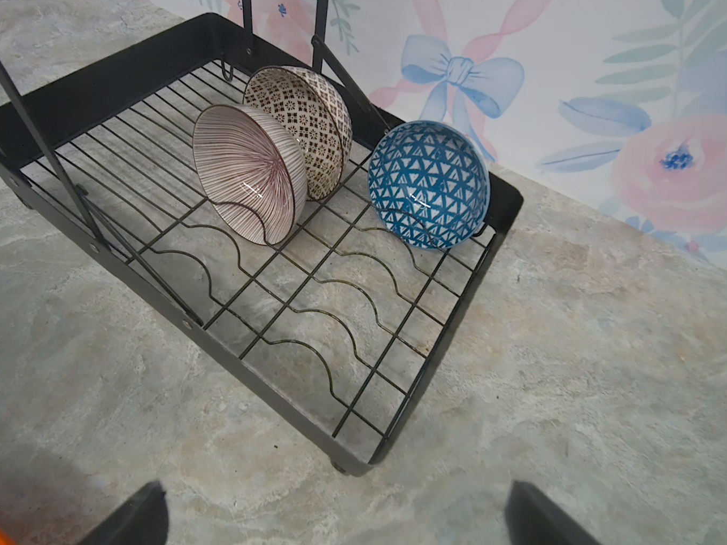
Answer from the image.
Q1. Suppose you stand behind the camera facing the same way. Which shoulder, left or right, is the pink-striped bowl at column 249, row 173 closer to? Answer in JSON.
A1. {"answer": "left"}

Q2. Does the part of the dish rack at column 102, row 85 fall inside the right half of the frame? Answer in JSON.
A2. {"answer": "no"}

